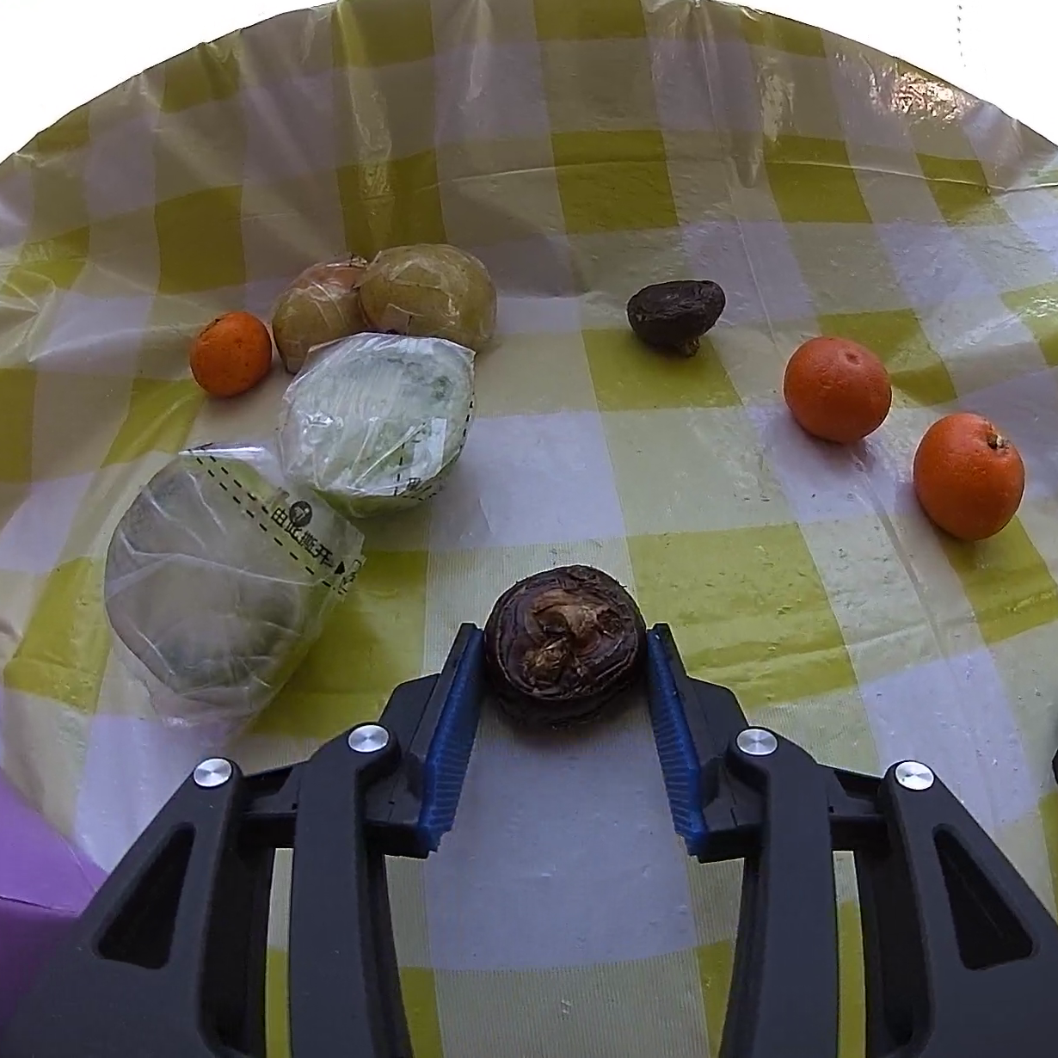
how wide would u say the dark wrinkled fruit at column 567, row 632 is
That'd be about 3.4 cm.

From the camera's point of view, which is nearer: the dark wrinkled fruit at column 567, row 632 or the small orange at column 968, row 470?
I'd say the dark wrinkled fruit.

